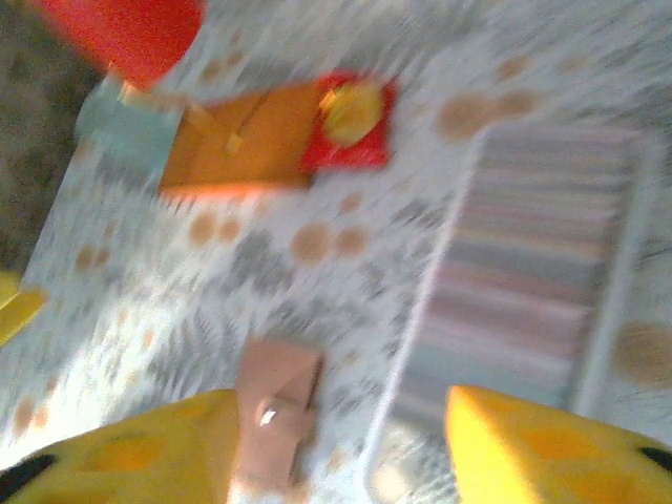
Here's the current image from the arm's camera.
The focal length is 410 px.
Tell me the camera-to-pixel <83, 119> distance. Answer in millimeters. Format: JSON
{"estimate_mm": 464}
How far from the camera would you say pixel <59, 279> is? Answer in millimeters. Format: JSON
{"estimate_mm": 559}
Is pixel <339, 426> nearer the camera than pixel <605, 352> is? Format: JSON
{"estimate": false}
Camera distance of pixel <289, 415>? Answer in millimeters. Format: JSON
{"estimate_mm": 312}
